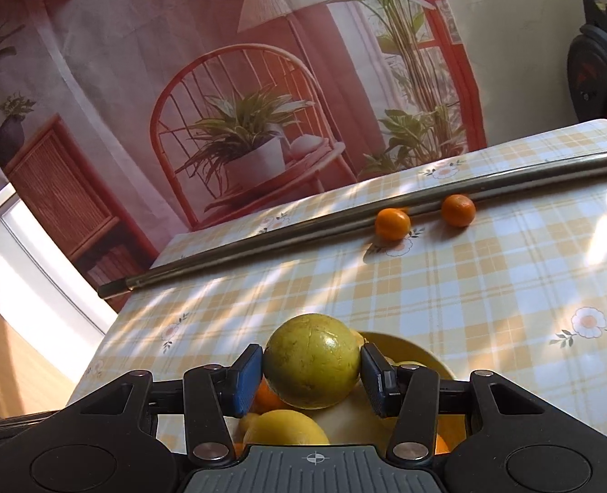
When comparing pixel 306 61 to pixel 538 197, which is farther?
pixel 306 61

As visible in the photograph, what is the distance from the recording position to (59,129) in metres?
0.569

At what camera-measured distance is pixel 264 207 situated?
2.687 feet

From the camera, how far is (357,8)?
68.2cm

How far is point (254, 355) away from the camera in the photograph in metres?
0.118

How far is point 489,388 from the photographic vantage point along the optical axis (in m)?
0.074

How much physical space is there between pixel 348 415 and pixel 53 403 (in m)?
1.212

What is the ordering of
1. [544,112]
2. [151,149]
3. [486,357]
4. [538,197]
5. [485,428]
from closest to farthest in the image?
[485,428], [486,357], [538,197], [151,149], [544,112]

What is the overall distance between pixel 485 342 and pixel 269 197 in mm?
654

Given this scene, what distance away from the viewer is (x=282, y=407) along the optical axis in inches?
9.39

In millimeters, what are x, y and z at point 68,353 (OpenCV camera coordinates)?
(-934, 402, 1060)

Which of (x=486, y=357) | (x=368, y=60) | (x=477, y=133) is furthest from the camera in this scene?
(x=477, y=133)

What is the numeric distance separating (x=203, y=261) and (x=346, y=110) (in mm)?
530

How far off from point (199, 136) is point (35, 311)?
953 mm

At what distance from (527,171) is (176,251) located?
0.623 metres

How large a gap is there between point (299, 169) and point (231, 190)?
0.169 m

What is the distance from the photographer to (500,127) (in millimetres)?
1189

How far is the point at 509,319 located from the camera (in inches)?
9.00

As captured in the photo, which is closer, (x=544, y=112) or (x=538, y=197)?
(x=538, y=197)

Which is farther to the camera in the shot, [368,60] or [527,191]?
[368,60]

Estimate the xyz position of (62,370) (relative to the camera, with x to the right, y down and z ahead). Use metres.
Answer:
(-0.935, 0.453, 1.004)

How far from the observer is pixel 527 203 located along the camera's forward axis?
0.315m

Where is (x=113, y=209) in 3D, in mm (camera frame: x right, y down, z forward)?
(-435, -91, 692)
